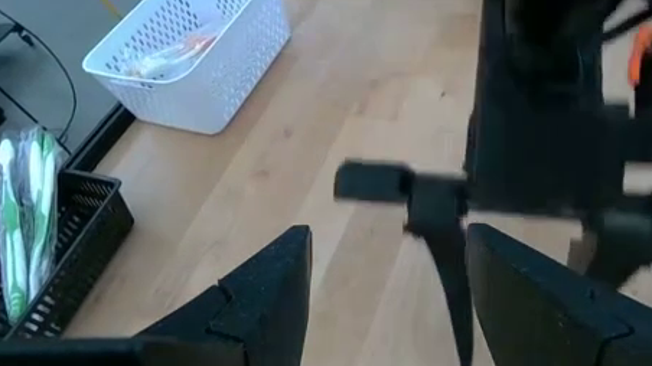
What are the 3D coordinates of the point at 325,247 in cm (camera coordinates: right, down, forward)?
(0.0, 5.0, 37.3)

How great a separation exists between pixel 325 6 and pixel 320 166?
25.3cm

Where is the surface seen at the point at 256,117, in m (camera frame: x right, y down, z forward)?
(-0.072, -0.068, 0.486)

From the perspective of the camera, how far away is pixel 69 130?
200.4 cm

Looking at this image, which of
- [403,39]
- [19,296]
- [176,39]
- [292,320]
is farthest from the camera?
[176,39]

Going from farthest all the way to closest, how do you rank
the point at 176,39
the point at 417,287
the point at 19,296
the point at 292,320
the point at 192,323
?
the point at 176,39 → the point at 19,296 → the point at 417,287 → the point at 292,320 → the point at 192,323

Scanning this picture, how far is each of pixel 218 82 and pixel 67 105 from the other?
6.552 ft

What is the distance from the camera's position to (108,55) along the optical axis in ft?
1.60

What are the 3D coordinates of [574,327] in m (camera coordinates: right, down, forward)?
(0.034, 0.020, 0.064)

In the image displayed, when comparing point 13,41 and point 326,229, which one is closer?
point 326,229

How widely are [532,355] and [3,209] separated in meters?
0.46

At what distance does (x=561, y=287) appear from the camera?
7.2cm

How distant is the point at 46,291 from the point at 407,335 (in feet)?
0.89

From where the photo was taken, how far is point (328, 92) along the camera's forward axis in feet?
1.57

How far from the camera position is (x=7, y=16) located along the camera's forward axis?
287.1 centimetres

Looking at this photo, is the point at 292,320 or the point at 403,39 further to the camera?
the point at 403,39

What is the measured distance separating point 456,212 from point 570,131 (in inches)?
2.38

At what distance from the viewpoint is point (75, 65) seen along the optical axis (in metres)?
2.33

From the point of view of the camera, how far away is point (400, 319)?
32.3cm

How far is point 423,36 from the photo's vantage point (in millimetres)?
489

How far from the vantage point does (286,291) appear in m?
0.08

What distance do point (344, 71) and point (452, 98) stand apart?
0.12 m

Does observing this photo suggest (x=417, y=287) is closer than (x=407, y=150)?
Yes
